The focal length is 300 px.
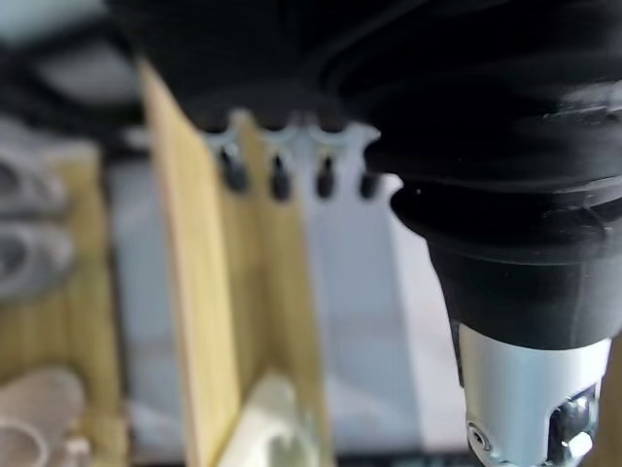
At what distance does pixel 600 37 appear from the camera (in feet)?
0.145

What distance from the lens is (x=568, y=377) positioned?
3.40 inches

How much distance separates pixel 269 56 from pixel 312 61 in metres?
0.010

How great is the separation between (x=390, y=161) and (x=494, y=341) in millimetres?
63

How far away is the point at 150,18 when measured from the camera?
0.209 feet

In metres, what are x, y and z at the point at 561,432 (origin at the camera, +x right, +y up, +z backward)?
(0.077, -0.058, -0.096)

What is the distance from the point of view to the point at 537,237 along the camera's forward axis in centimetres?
6.3

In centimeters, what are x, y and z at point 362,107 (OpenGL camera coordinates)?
(1.0, 3.3, -7.0)

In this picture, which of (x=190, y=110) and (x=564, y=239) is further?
(x=190, y=110)

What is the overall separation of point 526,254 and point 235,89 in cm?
7.8

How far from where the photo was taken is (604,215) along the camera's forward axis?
65 millimetres

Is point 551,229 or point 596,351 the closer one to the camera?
point 551,229

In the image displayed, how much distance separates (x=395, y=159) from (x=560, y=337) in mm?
64

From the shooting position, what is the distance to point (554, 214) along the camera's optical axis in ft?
0.210

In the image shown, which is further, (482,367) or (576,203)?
(482,367)

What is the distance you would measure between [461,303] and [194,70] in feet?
0.317

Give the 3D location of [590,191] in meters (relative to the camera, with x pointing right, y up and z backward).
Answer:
(0.056, 0.012, -0.062)

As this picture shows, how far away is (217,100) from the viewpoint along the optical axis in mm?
82

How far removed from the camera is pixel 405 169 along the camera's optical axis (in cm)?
7.1

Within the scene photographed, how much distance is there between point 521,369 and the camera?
9.0cm
